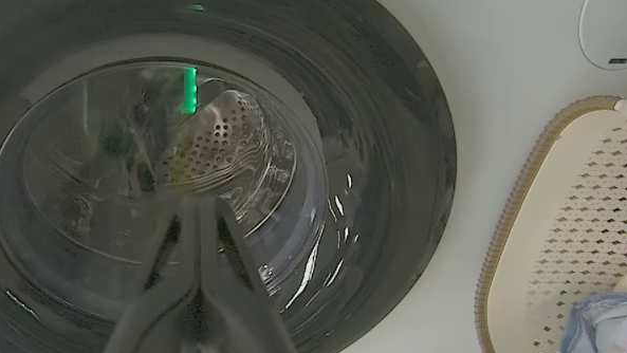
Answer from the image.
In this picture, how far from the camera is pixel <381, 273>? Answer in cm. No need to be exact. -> 51
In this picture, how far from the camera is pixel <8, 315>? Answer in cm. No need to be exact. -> 45
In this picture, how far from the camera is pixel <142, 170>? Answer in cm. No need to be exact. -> 49
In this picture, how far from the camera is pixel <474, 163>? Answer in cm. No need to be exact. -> 51
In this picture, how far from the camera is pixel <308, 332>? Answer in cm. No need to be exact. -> 54
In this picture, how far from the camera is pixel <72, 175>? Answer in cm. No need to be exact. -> 45
